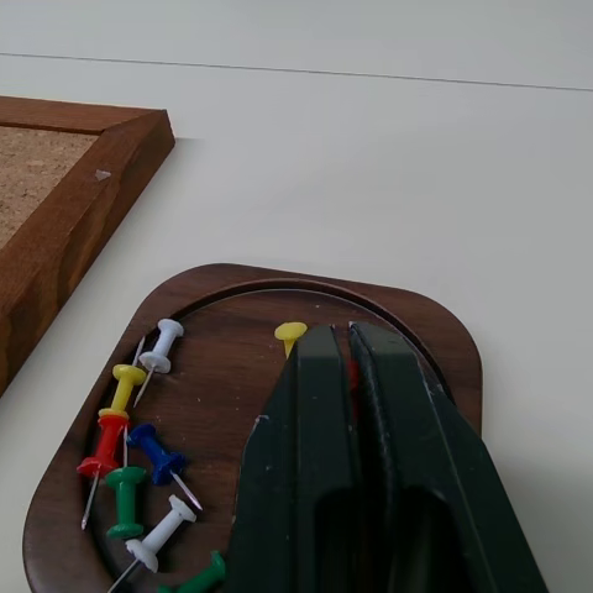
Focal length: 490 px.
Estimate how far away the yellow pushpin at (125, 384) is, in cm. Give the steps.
Physical span ≈ 1.3 cm
Edge pixels: (115, 414), (132, 366)
Apparent span = √((132 - 115)² + (414 - 366)²) = 51 px
Depth = focal length × physical span / apparent span = 490 × 1.3 / 51 = 12.5 cm
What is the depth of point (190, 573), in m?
0.10
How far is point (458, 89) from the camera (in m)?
0.23
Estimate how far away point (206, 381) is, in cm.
12.8
